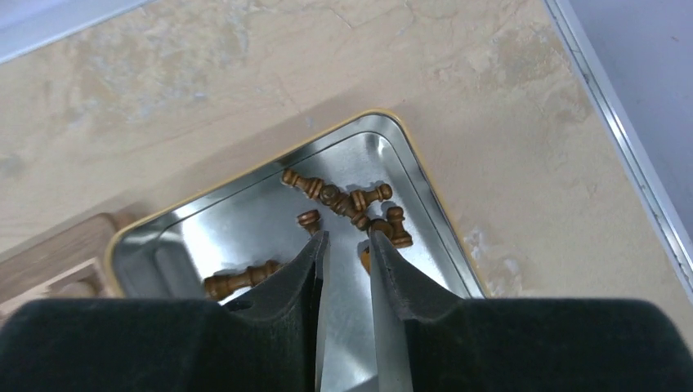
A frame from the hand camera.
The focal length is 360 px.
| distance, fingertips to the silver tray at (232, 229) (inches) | 4.9 |
